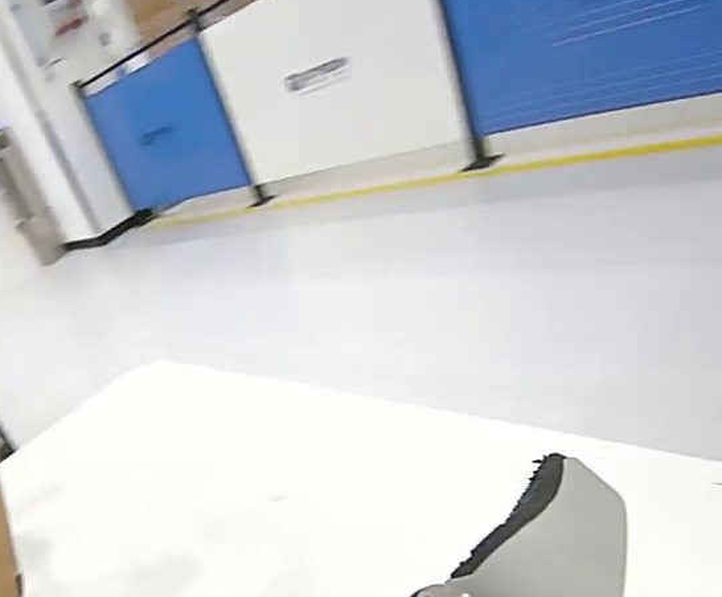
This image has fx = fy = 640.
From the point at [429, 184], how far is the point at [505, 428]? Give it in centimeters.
294.0 cm
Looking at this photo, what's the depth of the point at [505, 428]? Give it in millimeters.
487 mm
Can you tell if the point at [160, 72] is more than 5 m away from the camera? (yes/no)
no
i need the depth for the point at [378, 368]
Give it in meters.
1.982 m
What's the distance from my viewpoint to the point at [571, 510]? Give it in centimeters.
9.8 cm
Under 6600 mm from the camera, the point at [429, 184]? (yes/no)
yes
